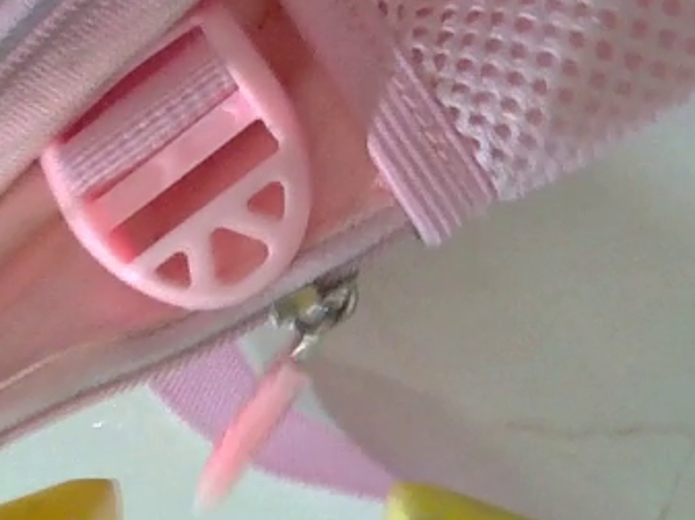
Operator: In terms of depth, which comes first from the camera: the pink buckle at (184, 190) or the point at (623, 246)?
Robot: the pink buckle at (184, 190)
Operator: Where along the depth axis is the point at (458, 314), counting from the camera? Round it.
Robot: 17 centimetres
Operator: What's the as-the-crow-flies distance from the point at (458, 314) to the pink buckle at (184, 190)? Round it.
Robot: 8 centimetres
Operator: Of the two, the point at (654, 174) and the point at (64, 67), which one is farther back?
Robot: the point at (654, 174)
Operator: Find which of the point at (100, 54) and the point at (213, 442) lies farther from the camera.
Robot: the point at (213, 442)
